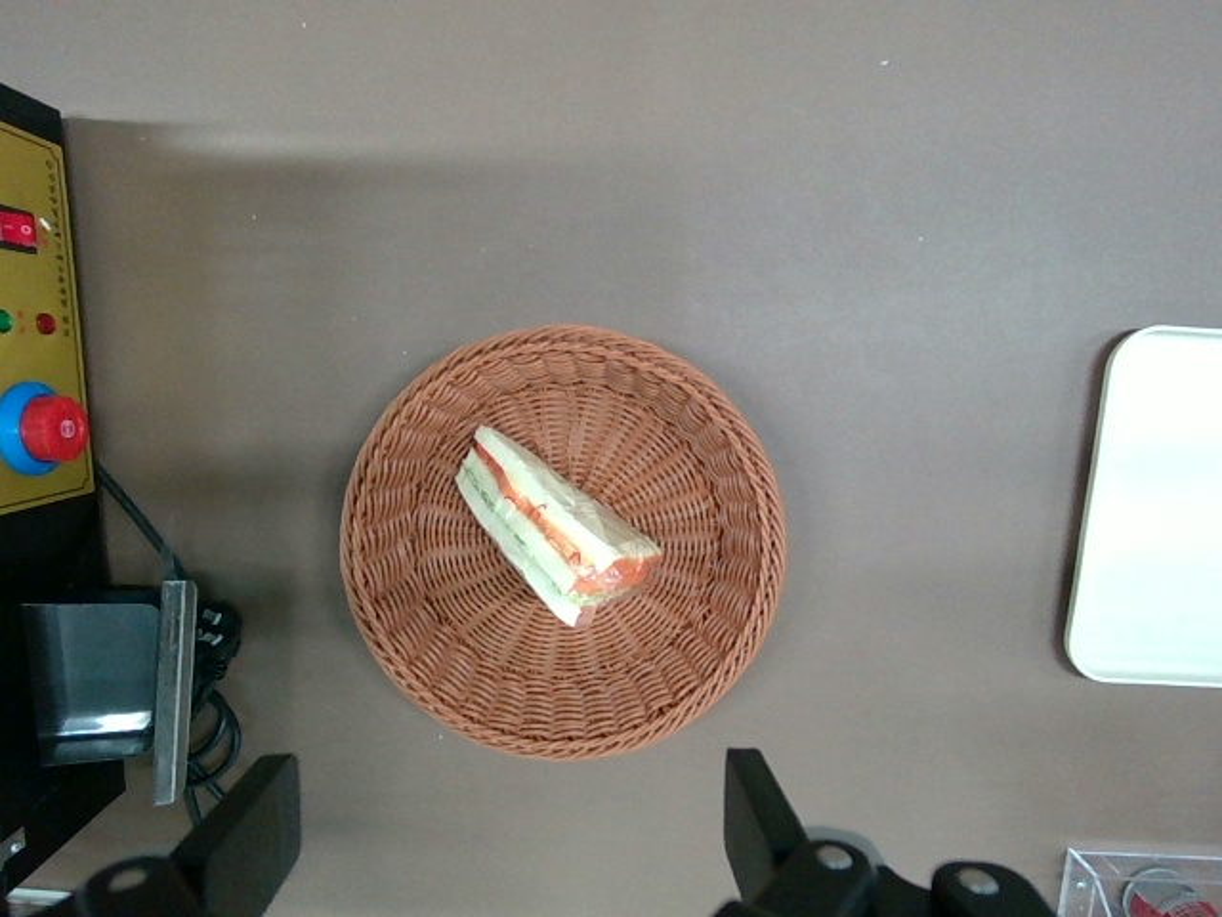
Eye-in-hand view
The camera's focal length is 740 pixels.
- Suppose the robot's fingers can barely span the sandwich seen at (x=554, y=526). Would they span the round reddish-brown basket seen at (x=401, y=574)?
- no
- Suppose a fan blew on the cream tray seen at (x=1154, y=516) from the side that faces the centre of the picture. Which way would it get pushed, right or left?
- right
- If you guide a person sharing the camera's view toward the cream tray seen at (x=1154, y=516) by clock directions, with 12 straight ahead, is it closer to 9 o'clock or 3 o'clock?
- 3 o'clock
